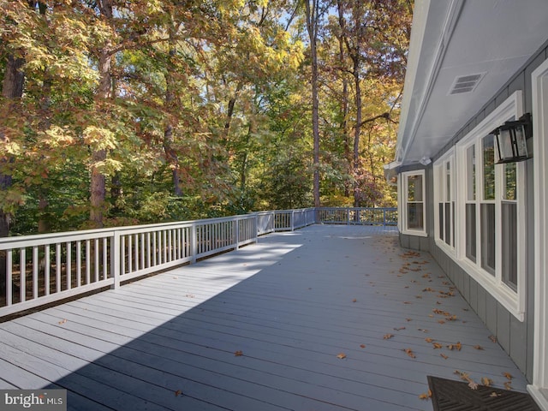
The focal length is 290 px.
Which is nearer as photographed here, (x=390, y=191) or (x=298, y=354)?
(x=298, y=354)

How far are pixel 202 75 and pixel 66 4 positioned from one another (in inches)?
148

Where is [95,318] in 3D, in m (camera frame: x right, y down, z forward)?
(-1.89, 1.20, 3.08)

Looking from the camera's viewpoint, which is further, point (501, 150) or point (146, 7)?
point (146, 7)

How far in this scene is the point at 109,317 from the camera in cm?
313

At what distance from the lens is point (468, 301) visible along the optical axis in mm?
3475

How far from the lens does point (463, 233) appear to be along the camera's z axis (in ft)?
12.5

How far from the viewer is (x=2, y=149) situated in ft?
14.3

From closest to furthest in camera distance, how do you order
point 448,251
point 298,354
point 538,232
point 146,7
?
point 538,232, point 298,354, point 448,251, point 146,7

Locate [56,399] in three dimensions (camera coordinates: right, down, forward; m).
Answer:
(-1.38, 1.23, 1.85)

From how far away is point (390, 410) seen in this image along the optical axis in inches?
67.6

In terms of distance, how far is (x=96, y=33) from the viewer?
16.2 feet

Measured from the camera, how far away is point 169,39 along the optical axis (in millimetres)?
6242

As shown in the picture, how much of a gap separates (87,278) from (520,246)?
4578mm

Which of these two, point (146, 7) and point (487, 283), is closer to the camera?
point (487, 283)

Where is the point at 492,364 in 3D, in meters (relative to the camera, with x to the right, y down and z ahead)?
(1.66, 1.21, 2.21)

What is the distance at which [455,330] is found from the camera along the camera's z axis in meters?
2.78

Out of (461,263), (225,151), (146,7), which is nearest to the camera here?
(461,263)

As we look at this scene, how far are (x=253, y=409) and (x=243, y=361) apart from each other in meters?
0.52

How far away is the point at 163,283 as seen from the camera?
4410 mm

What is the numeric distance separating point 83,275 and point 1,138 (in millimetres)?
4305

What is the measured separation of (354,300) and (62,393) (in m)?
2.93

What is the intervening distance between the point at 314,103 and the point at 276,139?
3.01 m
